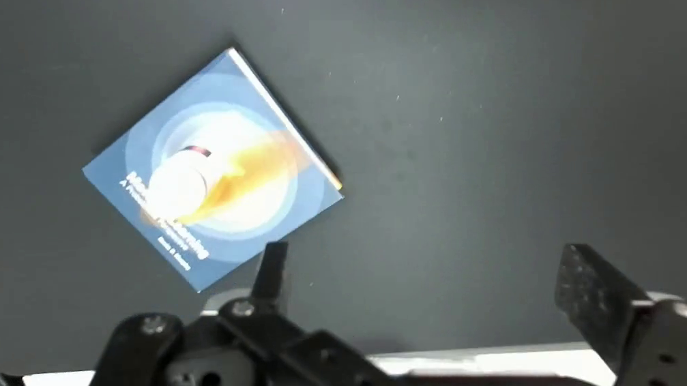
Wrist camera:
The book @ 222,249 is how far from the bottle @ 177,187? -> 13.9 centimeters
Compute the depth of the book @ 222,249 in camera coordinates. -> 61.9 centimeters
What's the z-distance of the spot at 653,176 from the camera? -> 59.4 centimeters
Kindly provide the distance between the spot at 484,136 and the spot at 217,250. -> 35.0 centimeters
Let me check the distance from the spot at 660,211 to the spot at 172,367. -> 65.8 centimeters
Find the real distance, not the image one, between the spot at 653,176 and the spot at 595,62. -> 15.8 centimeters
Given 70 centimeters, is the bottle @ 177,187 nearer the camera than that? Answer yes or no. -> Yes
